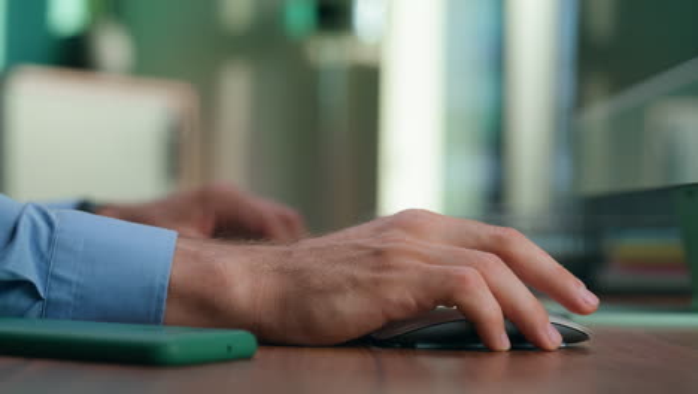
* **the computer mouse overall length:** 11 centimeters.
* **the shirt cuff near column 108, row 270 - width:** 6 centimeters.
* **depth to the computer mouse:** 69 centimeters.
